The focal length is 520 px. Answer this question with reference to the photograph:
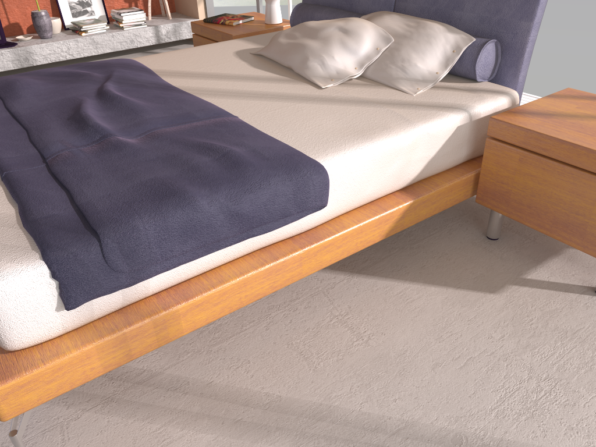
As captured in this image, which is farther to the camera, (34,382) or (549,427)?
(549,427)

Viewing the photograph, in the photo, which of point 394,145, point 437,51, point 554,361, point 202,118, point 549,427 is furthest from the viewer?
point 437,51

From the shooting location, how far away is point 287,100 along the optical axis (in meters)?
2.26

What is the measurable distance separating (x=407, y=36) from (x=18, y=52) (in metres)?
3.78

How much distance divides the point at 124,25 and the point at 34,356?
453 cm

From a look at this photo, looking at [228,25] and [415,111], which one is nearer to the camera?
[415,111]

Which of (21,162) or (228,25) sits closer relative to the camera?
(21,162)

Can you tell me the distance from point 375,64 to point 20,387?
196cm

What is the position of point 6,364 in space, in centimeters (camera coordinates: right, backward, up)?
(-76, -135, -37)

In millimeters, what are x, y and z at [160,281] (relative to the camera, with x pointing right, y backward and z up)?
(-406, -1529, -173)

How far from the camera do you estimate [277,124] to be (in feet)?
6.62

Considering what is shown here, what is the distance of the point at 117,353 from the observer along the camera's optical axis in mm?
1464

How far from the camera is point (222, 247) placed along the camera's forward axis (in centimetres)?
158

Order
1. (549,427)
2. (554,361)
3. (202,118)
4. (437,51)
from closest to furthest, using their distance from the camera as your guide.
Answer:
1. (549,427)
2. (554,361)
3. (202,118)
4. (437,51)

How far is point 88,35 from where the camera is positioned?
16.2 feet

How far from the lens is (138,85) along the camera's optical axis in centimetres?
243

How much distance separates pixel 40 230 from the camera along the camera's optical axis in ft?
4.51

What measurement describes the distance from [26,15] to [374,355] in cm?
505

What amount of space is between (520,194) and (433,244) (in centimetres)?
43

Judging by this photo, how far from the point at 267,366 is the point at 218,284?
1.12 feet

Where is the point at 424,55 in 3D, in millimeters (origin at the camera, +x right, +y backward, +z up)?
(579, -2372, 774)

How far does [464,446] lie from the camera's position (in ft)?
4.74

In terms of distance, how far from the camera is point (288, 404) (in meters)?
1.59
